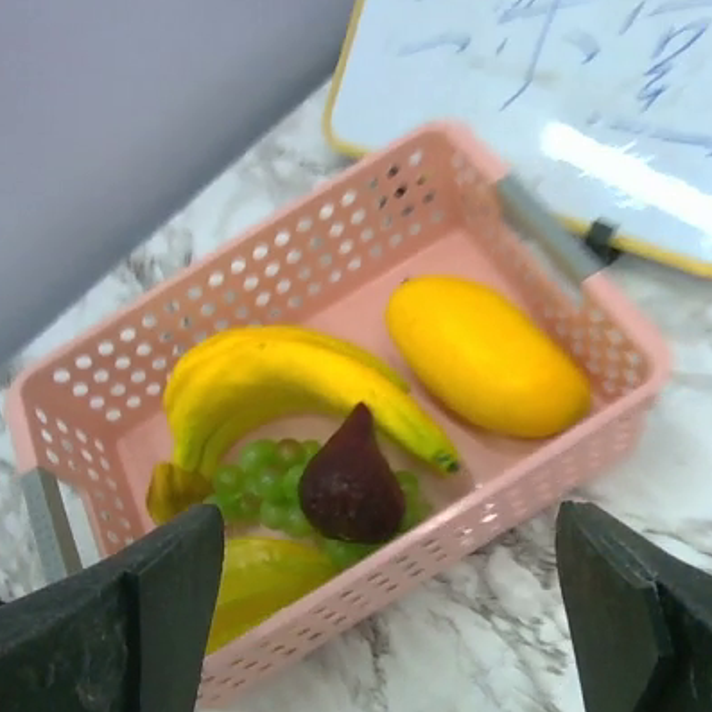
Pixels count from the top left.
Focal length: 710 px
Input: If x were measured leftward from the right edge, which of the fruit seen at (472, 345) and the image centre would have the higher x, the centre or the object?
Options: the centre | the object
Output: the centre
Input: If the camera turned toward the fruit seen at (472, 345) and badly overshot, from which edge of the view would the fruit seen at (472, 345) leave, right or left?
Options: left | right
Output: left
